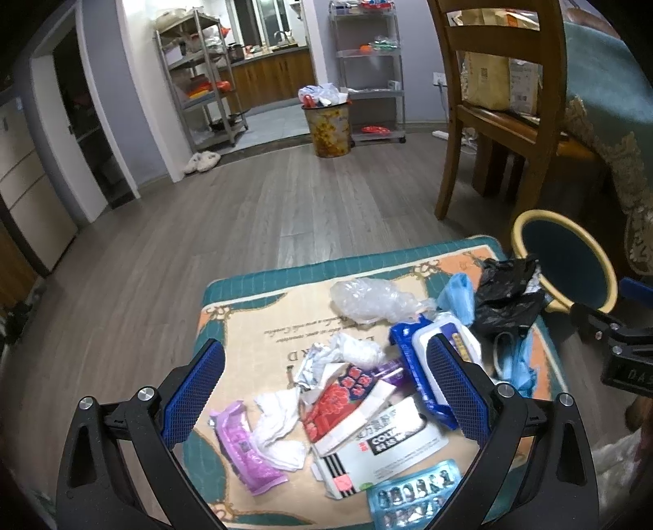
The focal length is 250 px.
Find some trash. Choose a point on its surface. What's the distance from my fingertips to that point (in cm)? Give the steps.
Where the fingertips would meet: pixel (327, 334), depth ≈ 13.1 cm
Trash: pixel (366, 301), depth ≈ 30.1 cm
Ahead = object depth − fingertip depth = 30.1 − 13.1 = 17.0 cm
Right of the fingertips ≈ 4.7 cm
Down from the fingertips ≈ 0.4 cm
Total distance = √(ahead² + right² + down²) = √(17.0² + 4.7² + 0.4²) = 17.6 cm
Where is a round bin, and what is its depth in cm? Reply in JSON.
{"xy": [327, 122], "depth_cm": 108.2}
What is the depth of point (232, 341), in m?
0.326
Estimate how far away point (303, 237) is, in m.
0.821
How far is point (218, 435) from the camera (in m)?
0.215
